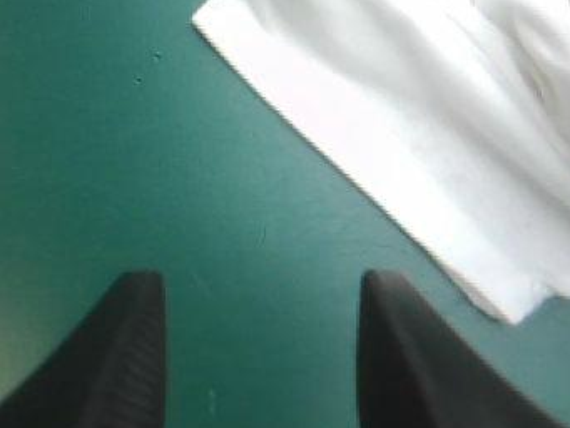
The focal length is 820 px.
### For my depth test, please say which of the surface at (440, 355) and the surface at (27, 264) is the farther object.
the surface at (27, 264)

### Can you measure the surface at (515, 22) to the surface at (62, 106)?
20.2 cm

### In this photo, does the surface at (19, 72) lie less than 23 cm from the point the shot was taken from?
no

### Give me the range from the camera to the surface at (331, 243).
35.3 cm

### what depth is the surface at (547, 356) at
35.0 cm

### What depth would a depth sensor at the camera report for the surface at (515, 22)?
36.0 cm

